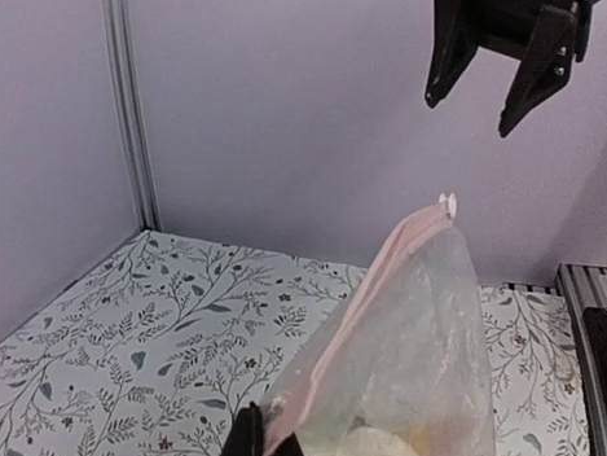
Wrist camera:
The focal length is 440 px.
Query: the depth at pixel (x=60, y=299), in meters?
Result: 0.579 meters
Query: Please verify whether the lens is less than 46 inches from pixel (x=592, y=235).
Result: yes
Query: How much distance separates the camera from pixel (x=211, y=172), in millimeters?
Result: 731 millimeters
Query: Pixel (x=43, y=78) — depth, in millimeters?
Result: 527 millimeters
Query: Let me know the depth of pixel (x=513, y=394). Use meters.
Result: 0.419 meters
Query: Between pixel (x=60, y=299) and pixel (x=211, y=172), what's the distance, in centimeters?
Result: 32.5 centimeters
